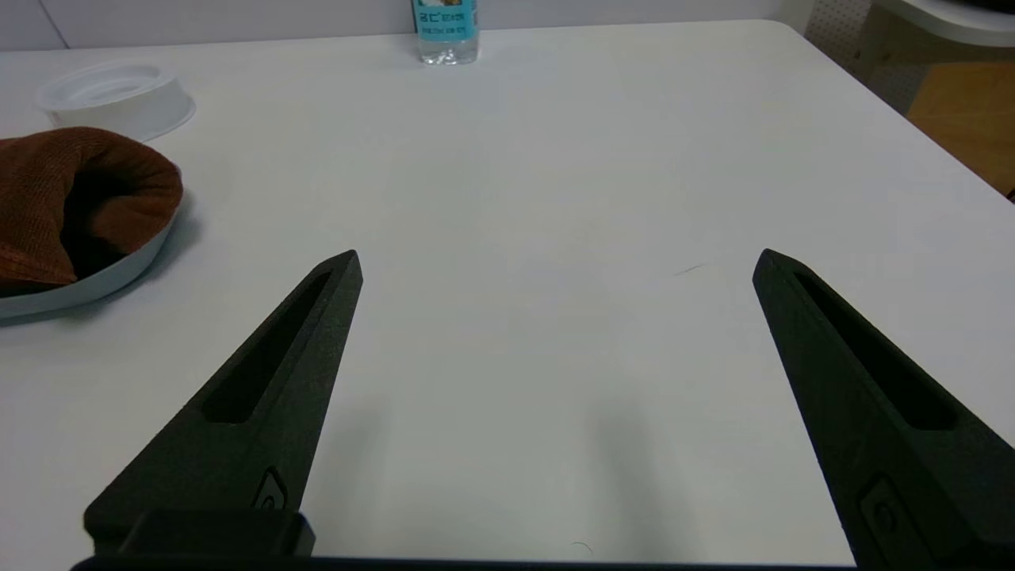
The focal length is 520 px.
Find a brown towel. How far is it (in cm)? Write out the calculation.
Position in the image: (90, 185)
Edge pixels: (91, 128), (91, 274)
Size in pixels = 274 - 128 = 146 px
Real size ≈ 7.4 cm
Depth = focal length × real size / size in pixels = 520 × 7.4 / 146 = 26.4 cm
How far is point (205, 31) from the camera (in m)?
0.574
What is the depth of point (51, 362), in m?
0.241
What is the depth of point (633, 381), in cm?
21.9
